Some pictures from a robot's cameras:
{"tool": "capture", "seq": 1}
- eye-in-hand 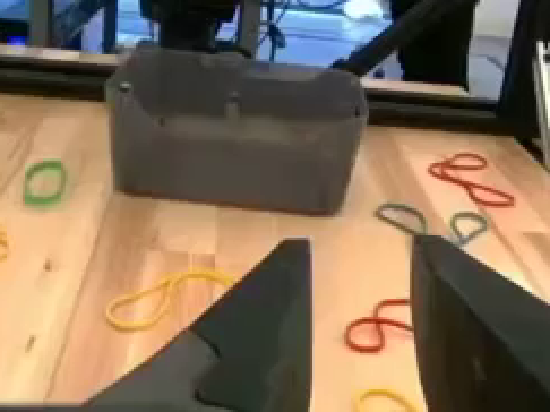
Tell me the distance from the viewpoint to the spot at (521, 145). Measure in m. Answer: 0.777
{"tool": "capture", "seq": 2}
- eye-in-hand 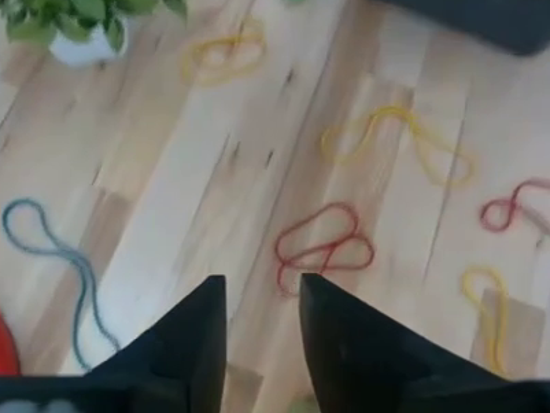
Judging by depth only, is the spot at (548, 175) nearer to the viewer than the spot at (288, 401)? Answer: no
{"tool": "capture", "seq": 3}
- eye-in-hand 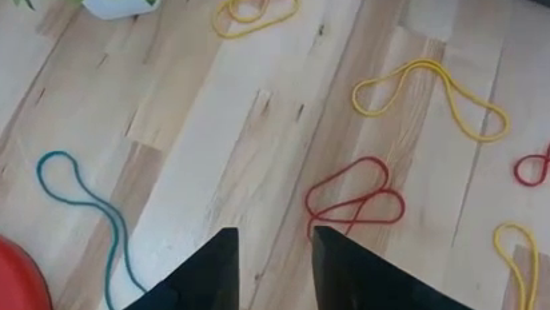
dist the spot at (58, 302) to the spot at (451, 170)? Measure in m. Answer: 0.307
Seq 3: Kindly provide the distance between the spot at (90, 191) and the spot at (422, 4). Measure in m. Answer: 0.320
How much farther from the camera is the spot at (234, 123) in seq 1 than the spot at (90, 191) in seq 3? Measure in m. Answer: 0.302
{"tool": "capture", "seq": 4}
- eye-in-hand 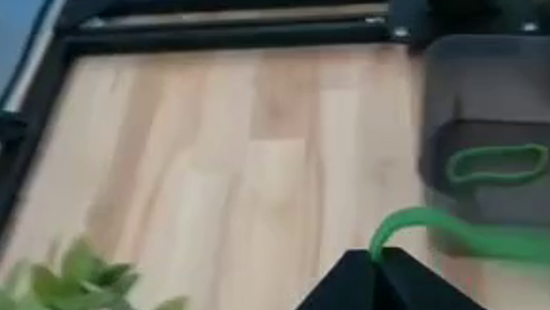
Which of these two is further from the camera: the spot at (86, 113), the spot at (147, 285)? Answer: spot at (86, 113)
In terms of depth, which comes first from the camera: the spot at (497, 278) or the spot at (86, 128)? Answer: spot at (497, 278)
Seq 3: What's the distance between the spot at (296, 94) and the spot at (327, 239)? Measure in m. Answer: 0.266
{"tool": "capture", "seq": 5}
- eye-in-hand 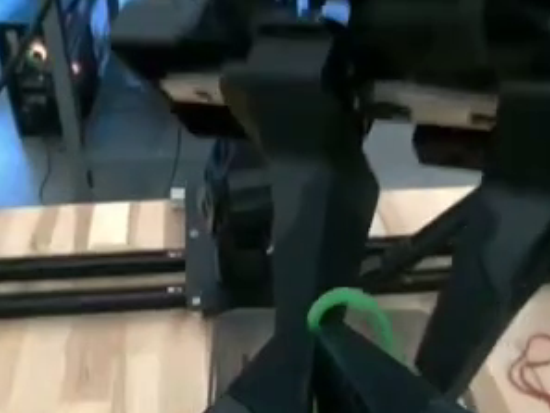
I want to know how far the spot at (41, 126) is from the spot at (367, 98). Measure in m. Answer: 2.674
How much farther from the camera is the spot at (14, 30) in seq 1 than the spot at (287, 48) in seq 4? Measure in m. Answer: 2.105
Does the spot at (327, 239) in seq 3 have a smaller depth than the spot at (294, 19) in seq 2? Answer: yes
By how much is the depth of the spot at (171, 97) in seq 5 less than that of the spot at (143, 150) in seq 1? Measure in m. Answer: 0.356
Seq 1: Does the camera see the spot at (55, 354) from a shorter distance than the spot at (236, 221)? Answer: yes
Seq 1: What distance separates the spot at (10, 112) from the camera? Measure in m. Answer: 0.694
